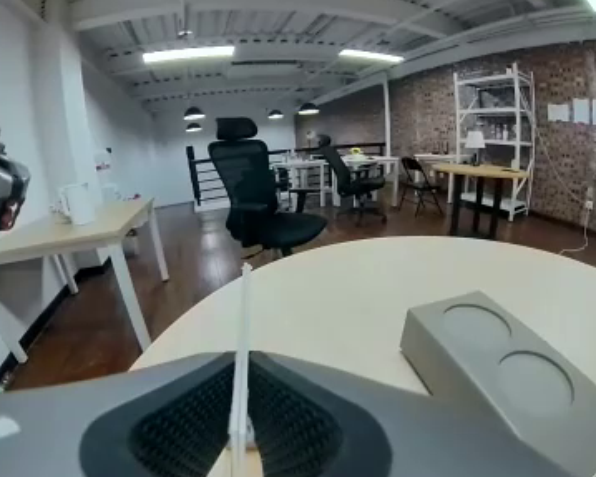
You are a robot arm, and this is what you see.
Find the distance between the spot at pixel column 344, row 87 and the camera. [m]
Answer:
5.808
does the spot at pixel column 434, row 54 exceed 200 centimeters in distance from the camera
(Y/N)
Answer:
Y
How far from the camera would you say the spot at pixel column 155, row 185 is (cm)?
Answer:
524.8
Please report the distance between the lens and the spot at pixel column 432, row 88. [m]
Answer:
4.130
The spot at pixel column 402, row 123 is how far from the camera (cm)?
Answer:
498.3
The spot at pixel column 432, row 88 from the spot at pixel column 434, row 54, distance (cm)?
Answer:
63.4
